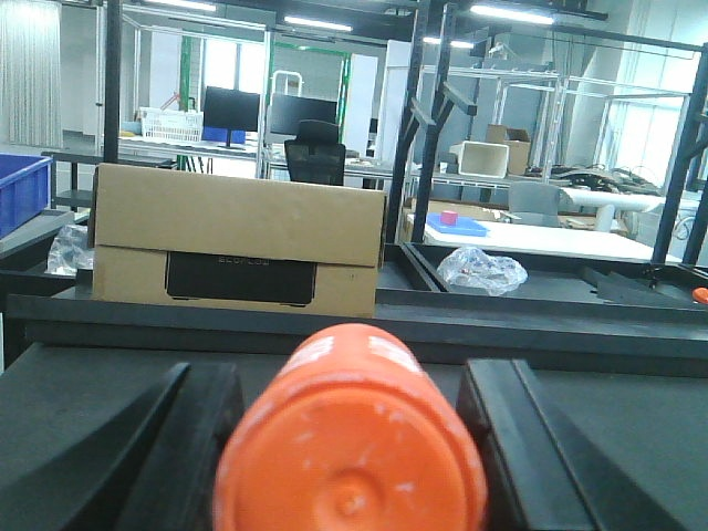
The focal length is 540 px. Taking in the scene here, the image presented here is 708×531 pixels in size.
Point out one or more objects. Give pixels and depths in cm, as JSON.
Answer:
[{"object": "blue bin", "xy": [20, 188], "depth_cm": 151.4}, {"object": "cardboard box", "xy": [238, 227], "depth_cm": 89.5}, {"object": "orange cylinder", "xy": [352, 454], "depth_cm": 8.3}]

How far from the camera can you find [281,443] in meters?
0.08

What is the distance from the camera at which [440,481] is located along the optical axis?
0.266ft

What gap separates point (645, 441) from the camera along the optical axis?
79.9 cm

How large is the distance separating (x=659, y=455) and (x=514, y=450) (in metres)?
0.85

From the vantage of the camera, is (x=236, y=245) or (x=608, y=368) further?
(x=608, y=368)

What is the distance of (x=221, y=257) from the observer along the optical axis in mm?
904

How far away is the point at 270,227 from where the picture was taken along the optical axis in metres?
0.90

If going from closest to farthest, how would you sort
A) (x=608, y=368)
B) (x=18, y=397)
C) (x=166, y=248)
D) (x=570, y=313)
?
(x=18, y=397)
(x=166, y=248)
(x=608, y=368)
(x=570, y=313)

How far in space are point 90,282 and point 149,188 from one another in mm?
332

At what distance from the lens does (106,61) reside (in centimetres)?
169.3

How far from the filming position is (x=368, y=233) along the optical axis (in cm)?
92.8

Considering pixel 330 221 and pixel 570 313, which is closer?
pixel 330 221

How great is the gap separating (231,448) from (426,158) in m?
1.92

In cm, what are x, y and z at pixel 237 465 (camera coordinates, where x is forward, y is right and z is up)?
(8.3, -1.6, -3.4)

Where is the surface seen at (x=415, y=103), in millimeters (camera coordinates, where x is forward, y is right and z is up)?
(1948, 259, 497)

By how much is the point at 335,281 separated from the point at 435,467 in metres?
0.86

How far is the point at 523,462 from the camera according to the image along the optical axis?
0.08 meters
